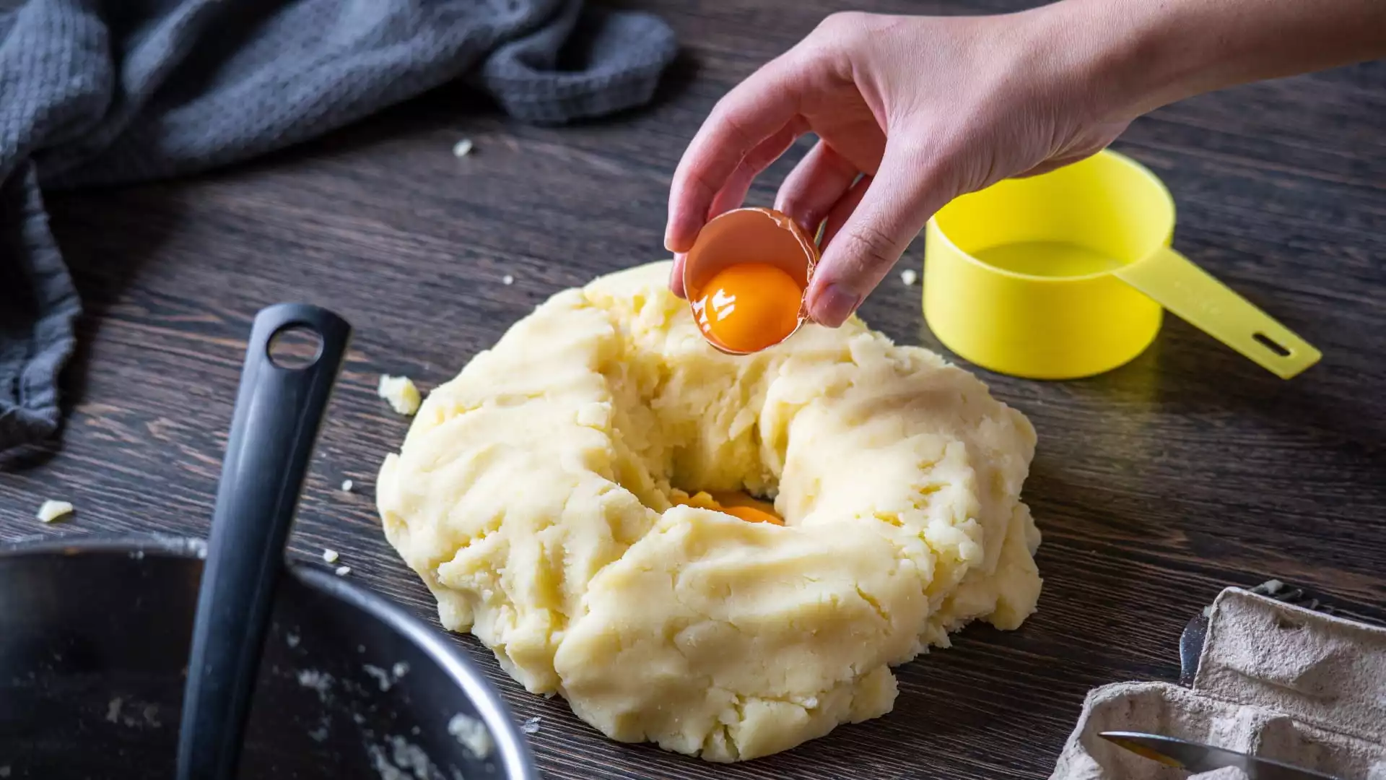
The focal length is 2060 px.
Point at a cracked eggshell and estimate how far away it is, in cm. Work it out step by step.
Pixel: (747, 248)
Edges: (683, 283), (805, 233)
Size in pixels = sqrt((805 - 683)**2 + (283 - 233)**2) = 132 px
True size ~ 4.3 cm
Distance from the camera = focal length * true size / size in pixels = 2060 * 4.3 / 132 = 67.1 cm
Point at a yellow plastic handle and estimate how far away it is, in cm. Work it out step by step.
Pixel: (1218, 313)
Edges: (1132, 263), (1310, 365)
Size in pixels = sqrt((1310 - 1132)**2 + (365 - 263)**2) = 205 px
True size ~ 7.2 cm
Distance from the camera = focal length * true size / size in pixels = 2060 * 7.2 / 205 = 72.4 cm
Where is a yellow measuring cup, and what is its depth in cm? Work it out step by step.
Pixel: (1078, 276)
Edges: (926, 251), (1317, 352)
Size in pixels = sqrt((1317 - 926)**2 + (352 - 251)**2) = 404 px
True size ~ 14.6 cm
Distance from the camera = focal length * true size / size in pixels = 2060 * 14.6 / 404 = 74.4 cm
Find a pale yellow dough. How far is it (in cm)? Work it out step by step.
Pixel: (704, 579)
Edges: (377, 490), (1037, 546)
Size in pixels = sqrt((1037 - 377)**2 + (546 - 490)**2) = 662 px
True size ~ 20.9 cm
Distance from the camera = focal length * true size / size in pixels = 2060 * 20.9 / 662 = 65.0 cm
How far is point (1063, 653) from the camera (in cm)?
66.1
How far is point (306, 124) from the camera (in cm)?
86.0
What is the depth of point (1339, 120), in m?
0.880
